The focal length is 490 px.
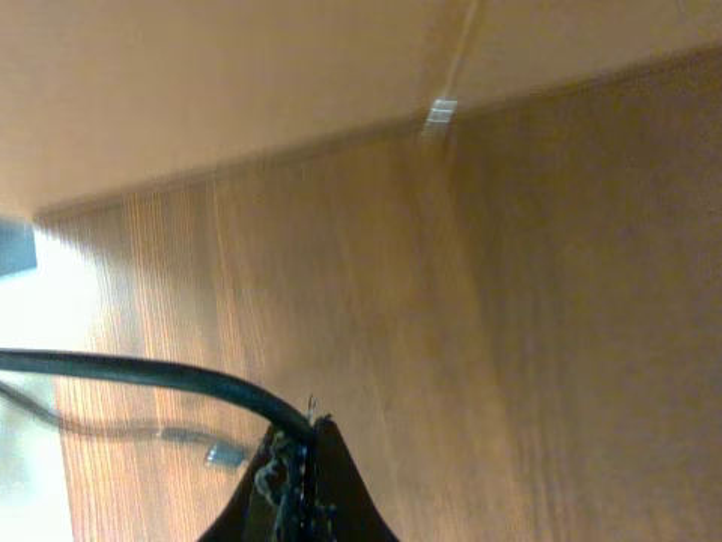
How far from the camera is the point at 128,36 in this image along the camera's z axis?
0.834 feet

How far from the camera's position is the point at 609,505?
39.3cm

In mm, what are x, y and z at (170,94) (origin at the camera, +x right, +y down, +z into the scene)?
(-126, -117, 313)

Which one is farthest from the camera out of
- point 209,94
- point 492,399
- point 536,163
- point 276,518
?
point 536,163

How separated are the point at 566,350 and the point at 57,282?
453mm

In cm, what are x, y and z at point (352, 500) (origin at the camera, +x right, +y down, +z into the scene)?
(-0.1, 3.0, 6.4)

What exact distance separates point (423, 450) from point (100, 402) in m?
0.284

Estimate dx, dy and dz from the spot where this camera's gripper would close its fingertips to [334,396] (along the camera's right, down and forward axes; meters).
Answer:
(-0.013, 0.072, 0.316)

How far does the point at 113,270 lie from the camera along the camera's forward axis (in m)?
0.432

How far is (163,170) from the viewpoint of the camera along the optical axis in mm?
416

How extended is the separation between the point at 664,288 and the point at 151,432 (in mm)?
445

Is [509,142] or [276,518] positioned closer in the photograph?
[276,518]

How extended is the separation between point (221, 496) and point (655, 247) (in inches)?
16.27

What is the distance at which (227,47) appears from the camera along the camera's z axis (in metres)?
0.284

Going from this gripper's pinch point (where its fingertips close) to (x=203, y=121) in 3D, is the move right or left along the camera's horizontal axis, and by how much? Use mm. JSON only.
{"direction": "left", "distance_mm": 108}

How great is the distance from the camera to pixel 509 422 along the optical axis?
0.404 metres

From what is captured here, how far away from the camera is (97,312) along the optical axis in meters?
0.426

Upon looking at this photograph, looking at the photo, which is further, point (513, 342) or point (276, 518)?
point (513, 342)

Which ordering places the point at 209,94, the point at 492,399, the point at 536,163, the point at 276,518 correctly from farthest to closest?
the point at 536,163
the point at 492,399
the point at 209,94
the point at 276,518

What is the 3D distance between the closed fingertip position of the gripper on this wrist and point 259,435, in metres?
0.339

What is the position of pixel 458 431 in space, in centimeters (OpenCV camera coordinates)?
(7.7, 13.0, 40.4)

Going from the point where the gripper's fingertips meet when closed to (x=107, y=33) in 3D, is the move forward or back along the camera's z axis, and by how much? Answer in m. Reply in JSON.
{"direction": "forward", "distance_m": 0.152}

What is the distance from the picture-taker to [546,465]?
39.9cm

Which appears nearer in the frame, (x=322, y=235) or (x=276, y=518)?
(x=276, y=518)

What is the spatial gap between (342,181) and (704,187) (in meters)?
0.299

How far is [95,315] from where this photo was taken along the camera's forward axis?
0.426 m

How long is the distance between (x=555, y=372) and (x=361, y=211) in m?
0.207
